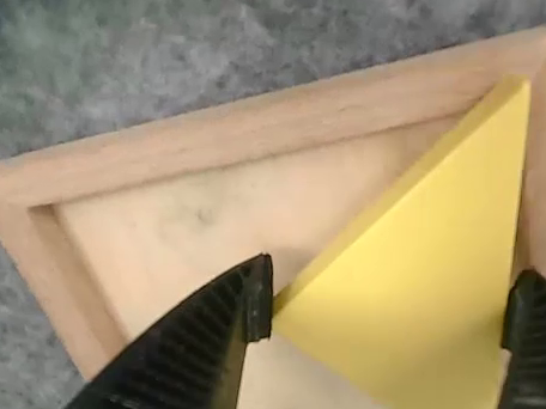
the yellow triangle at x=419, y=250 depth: 10.5 cm
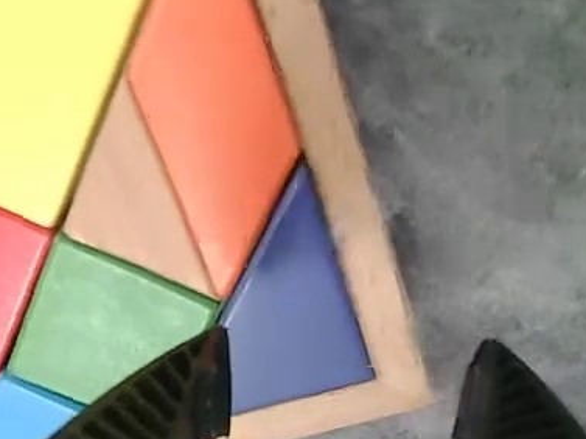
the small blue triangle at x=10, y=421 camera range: 15.6 cm
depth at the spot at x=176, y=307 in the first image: 10.4 cm
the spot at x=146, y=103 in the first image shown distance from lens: 11.9 cm
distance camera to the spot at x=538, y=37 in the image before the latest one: 9.8 cm
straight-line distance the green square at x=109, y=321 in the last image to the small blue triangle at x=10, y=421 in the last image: 3.7 cm
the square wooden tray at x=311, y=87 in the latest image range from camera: 12.9 cm
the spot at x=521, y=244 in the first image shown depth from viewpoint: 12.0 cm
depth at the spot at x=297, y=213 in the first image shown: 12.6 cm
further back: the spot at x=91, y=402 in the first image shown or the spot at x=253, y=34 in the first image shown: The spot at x=253, y=34 in the first image shown
